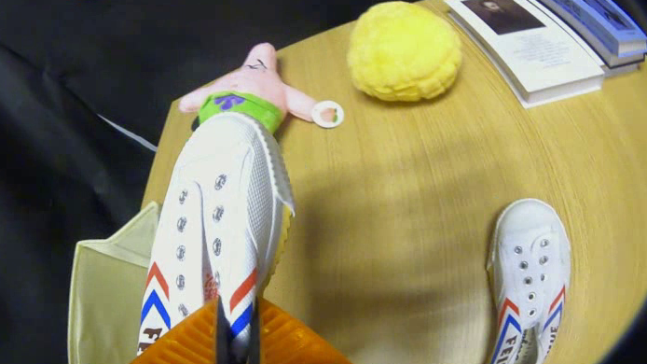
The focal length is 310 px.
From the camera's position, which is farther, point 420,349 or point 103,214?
point 103,214

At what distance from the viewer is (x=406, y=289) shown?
30.8 cm

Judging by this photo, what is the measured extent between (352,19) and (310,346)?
0.728 metres

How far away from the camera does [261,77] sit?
0.439 meters

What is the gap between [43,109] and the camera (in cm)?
58.1

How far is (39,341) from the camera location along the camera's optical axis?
428mm

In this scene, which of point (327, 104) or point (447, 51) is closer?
point (447, 51)

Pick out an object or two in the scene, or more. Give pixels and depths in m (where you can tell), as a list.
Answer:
- pale storage box [104,301]
- yellow fluffy ball [403,50]: 0.333 m
- pink star plush toy [254,87]: 0.419 m
- white shoe [221,217]
- wooden table [408,217]: 0.339 m

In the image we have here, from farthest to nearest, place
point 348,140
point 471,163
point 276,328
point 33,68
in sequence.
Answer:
point 33,68 → point 348,140 → point 471,163 → point 276,328

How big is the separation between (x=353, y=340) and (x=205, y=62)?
2.659ft

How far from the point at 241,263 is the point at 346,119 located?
0.339m

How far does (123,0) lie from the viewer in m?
0.499

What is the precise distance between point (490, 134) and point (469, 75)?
10.7cm

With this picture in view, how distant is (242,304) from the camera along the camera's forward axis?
118mm

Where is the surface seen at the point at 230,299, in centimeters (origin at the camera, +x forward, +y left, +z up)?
(11.9, 3.7, -5.9)

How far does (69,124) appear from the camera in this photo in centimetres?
66.1

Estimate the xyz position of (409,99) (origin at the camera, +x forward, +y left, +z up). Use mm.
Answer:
(380, -119, 120)

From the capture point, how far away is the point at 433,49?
0.325 meters
